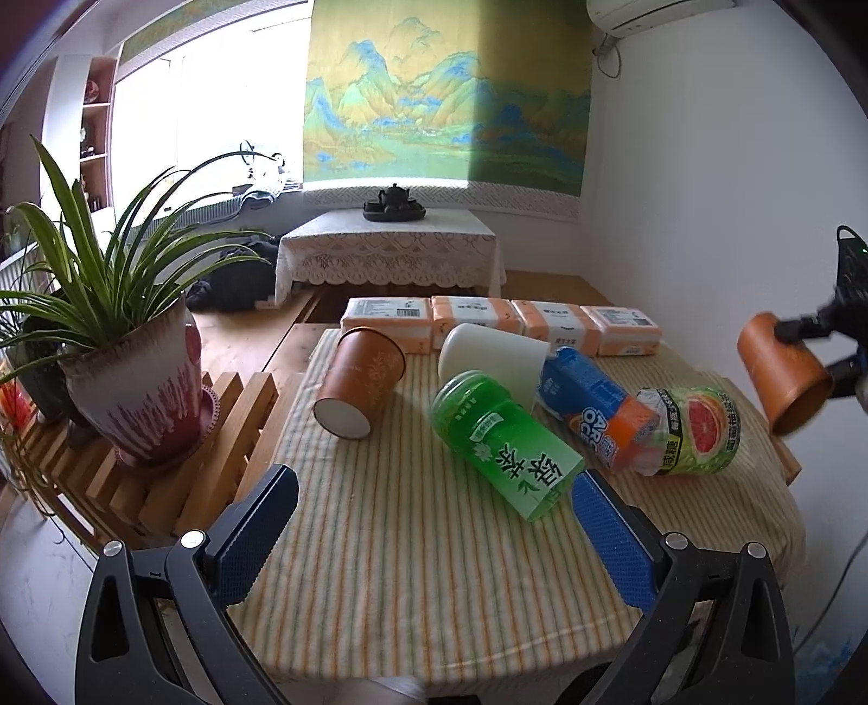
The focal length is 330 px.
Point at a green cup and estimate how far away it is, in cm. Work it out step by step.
Position in the image: (504, 450)
Endpoints: (476, 469), (529, 412)
Apparent size = √((529 - 476)² + (469 - 412)²) = 78 px
True size ≈ 5.8 cm
Distance = focal length × true size / apparent size = 330 × 5.8 / 78 = 24.5 cm
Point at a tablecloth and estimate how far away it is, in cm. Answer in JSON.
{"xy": [406, 542], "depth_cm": 21.3}
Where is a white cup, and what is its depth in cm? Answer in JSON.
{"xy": [491, 357], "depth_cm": 30.6}
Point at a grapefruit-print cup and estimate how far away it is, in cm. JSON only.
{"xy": [689, 428], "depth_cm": 21.7}
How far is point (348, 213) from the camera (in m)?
1.339
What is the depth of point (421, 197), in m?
1.551
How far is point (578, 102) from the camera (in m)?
1.226
